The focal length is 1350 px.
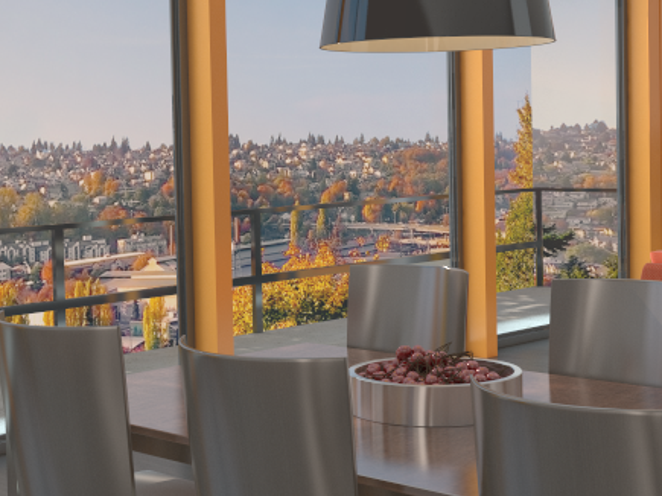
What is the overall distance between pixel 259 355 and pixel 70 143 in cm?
238

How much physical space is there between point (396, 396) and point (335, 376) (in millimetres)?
599

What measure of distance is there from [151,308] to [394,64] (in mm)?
2251

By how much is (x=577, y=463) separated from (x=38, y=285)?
4.35 meters

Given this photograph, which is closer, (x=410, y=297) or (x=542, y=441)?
(x=542, y=441)

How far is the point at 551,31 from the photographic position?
3155mm

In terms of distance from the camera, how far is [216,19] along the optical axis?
658 centimetres

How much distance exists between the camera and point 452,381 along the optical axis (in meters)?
3.26

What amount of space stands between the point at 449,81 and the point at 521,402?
6.25 meters

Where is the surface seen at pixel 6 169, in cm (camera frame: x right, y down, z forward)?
(-145, -35, 596)

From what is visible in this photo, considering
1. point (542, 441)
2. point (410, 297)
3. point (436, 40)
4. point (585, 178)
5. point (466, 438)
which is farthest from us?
point (585, 178)

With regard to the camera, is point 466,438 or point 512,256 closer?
point 466,438

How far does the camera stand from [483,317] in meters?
8.32

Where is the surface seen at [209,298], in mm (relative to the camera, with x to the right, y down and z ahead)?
(-606, 252, 6695)

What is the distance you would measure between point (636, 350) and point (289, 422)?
1510 mm

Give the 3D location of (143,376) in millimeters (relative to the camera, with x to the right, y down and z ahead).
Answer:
(-536, 367, 3854)

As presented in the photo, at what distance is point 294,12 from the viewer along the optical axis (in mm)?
7254

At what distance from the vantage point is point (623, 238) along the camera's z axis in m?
9.79

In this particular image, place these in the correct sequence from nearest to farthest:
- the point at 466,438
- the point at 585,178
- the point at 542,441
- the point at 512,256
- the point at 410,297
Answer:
1. the point at 542,441
2. the point at 466,438
3. the point at 410,297
4. the point at 512,256
5. the point at 585,178

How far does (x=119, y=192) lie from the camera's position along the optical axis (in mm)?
6431

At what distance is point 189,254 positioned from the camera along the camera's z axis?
6733 millimetres

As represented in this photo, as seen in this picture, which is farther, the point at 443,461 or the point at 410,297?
the point at 410,297

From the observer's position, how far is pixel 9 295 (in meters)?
6.00
